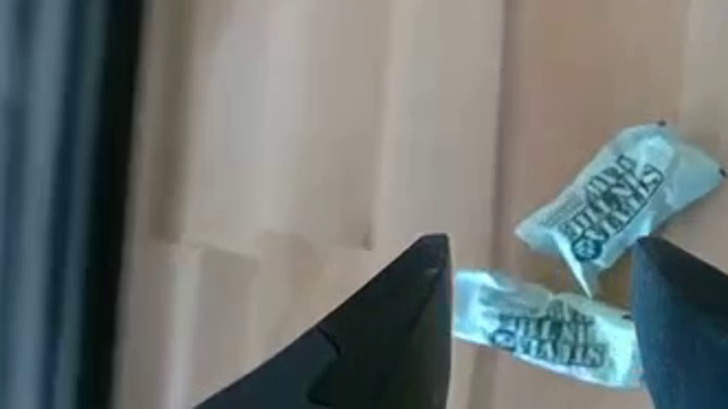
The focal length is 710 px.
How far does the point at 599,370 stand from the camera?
0.190 metres

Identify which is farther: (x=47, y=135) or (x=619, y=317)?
(x=47, y=135)

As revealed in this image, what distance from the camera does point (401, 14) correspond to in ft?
0.706

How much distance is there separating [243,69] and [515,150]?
0.098 meters

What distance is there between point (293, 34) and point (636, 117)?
11.3 cm

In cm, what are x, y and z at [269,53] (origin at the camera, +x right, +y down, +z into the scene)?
(-3.0, -5.0, 23.9)

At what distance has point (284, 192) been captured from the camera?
240 mm

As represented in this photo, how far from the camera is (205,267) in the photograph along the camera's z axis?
10.12 inches

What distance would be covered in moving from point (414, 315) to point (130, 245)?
21.2 centimetres

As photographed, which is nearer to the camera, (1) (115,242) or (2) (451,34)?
(2) (451,34)

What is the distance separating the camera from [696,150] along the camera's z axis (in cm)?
17.2

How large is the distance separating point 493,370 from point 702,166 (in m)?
0.085

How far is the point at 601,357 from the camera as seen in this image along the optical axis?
18.9cm

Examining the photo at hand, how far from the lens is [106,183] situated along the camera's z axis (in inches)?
10.44

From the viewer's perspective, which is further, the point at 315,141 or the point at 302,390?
the point at 315,141

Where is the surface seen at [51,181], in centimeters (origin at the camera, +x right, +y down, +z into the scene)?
(-10.6, -0.9, 26.5)

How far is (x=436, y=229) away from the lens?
21.5 cm

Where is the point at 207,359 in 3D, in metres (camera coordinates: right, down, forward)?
(-0.052, 0.052, 0.259)

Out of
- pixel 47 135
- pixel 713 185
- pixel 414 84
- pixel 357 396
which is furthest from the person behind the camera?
pixel 47 135

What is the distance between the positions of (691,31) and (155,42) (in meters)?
0.181

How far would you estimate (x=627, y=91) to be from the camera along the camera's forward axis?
18.5cm

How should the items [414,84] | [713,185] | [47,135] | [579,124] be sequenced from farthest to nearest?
[47,135] → [414,84] → [579,124] → [713,185]

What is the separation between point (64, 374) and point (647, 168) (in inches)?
8.23
